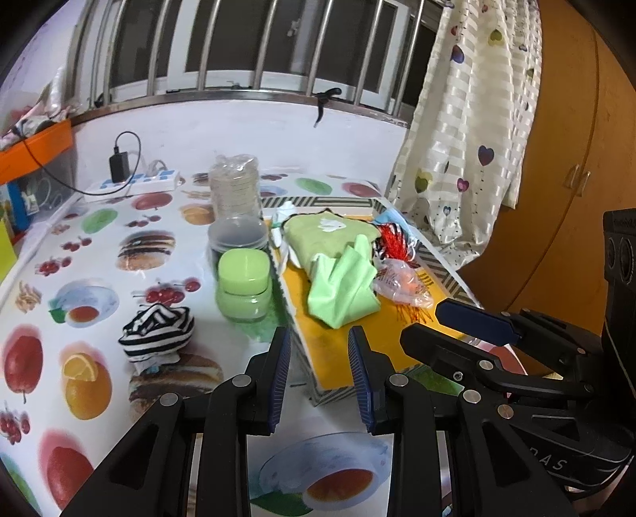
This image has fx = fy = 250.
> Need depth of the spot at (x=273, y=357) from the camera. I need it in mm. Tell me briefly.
From the viewpoint of this photo, the spot at (x=273, y=357) is 95 millimeters away.
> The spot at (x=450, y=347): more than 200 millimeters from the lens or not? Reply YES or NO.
NO
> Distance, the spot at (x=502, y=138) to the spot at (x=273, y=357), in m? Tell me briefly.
From the spot at (x=502, y=138) to the spot at (x=273, y=357) it is 0.791 meters.
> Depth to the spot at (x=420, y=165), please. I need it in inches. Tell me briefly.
From the lens, the spot at (x=420, y=165) is about 25.4 inches away.
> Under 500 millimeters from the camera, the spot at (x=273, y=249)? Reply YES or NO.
YES
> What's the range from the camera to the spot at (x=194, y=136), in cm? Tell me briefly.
The spot at (x=194, y=136) is at a depth of 48.9 centimeters.
